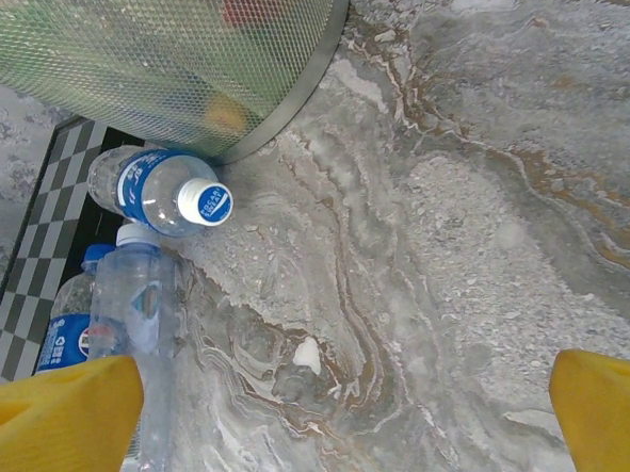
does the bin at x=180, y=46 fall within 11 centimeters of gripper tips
no
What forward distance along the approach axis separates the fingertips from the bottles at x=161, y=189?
around 19.1 centimeters
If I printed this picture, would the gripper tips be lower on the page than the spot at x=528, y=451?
no
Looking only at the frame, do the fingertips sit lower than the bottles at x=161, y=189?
yes
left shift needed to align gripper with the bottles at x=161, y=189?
yes
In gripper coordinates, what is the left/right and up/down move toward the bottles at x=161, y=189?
left: 12.2 centimeters, then down: 3.0 centimeters
